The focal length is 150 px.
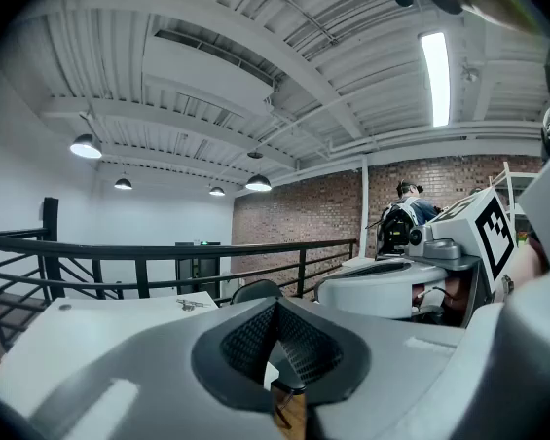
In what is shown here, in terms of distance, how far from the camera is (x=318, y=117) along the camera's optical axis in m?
2.13

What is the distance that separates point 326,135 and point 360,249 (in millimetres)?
2253

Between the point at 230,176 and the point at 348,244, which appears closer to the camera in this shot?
the point at 348,244

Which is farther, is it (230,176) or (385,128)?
(230,176)

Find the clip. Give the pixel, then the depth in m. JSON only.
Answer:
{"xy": [192, 305], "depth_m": 0.546}

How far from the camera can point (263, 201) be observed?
5.03 meters

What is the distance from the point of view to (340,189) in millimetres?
2904

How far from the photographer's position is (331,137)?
254.3 centimetres

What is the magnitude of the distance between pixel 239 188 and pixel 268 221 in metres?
2.89

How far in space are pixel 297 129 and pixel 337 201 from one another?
161.3 centimetres

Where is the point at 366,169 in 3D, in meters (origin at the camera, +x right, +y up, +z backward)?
(1.660, 0.931, -2.378)

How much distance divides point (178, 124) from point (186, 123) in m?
0.14

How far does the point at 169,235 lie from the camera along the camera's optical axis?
16.128 feet

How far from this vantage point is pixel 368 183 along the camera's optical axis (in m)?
2.46

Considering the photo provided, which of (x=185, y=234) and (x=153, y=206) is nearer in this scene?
(x=153, y=206)

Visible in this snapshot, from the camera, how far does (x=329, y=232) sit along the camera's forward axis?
3.02m

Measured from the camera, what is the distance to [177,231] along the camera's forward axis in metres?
5.12

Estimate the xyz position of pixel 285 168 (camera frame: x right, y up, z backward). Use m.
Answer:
(0.315, 1.522, -4.264)
